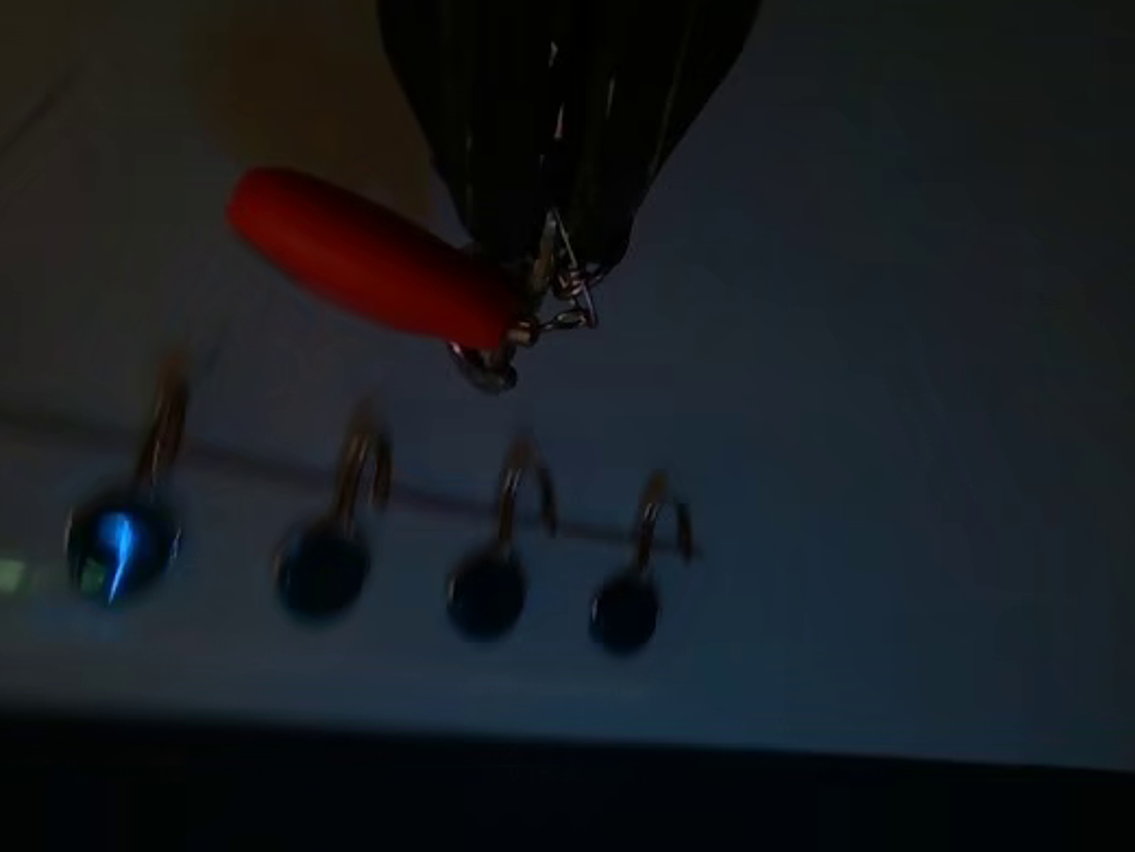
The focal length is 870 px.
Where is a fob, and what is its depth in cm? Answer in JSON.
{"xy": [367, 258], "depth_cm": 11.2}
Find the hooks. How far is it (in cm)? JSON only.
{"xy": [327, 541], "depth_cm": 16.8}
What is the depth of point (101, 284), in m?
0.147
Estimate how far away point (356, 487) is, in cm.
17.2
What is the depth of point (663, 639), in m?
0.208
